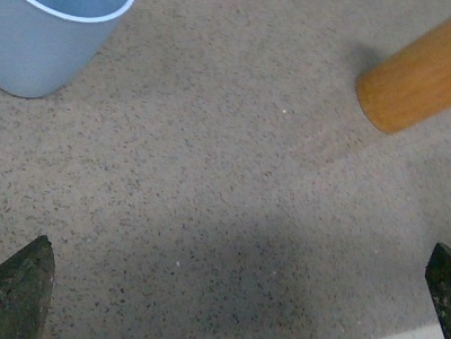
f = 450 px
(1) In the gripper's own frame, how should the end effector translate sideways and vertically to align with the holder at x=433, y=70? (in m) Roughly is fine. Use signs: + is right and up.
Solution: [+0.22, -0.06]
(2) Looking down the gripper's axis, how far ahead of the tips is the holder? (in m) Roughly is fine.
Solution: 0.34
